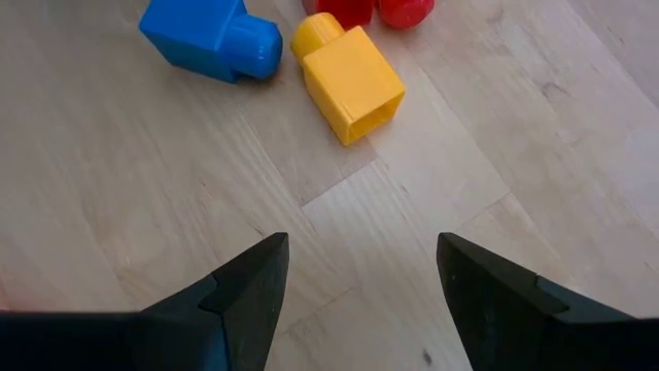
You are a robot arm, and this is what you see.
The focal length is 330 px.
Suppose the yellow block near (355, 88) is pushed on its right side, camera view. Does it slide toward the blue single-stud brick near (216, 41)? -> yes
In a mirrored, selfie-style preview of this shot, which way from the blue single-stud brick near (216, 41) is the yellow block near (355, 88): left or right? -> left
